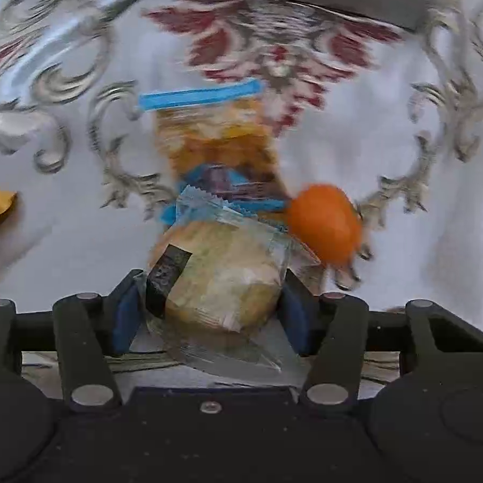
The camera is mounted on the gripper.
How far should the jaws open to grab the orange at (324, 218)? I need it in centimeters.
3.5 cm

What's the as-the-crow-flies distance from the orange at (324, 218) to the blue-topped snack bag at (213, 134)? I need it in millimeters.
82 mm

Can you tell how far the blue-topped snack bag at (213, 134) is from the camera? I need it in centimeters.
21.5 cm

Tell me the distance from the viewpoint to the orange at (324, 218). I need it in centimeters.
16.1 cm

